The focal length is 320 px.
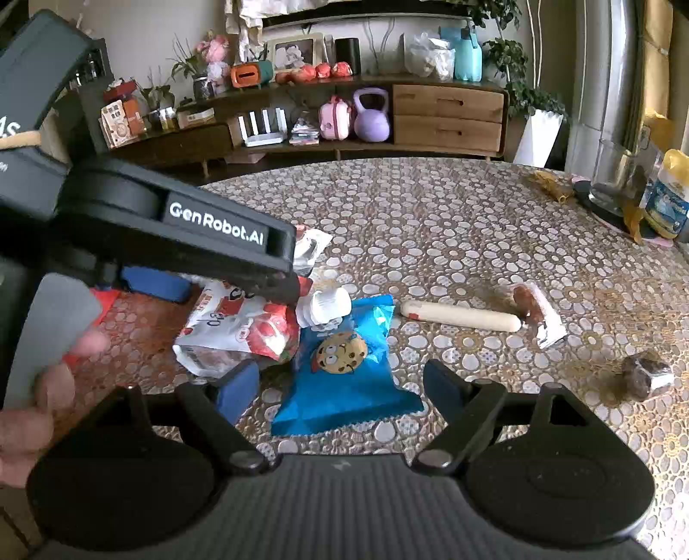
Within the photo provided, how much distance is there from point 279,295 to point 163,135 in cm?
196.2

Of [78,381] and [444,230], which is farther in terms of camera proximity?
[444,230]

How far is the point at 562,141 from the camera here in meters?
1.272

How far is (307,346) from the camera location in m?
0.164

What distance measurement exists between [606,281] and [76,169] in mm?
345

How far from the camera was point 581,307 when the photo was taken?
197 millimetres

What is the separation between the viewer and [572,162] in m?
1.216

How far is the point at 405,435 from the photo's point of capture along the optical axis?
5.99 inches

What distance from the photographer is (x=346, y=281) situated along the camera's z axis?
24.3 centimetres

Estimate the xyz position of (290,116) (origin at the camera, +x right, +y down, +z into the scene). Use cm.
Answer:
(-27.6, -93.5, 157.0)

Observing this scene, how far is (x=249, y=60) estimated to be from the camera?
4.518ft

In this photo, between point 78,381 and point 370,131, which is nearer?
point 78,381

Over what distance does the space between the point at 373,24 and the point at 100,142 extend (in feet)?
6.479

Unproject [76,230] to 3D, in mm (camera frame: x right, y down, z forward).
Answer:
(-83, -18, 74)

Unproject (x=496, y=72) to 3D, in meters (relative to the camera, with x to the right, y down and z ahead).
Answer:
(0.764, -1.058, 1.185)

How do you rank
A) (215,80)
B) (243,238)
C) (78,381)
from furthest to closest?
1. (215,80)
2. (78,381)
3. (243,238)

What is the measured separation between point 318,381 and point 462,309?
0.107 metres

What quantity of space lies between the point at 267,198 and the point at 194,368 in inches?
9.18

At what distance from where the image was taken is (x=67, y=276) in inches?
3.56

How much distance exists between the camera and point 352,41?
128.3 centimetres

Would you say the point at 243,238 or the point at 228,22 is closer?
the point at 243,238

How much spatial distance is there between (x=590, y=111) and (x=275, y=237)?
1.653 m

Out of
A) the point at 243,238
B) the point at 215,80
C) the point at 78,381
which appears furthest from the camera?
the point at 215,80
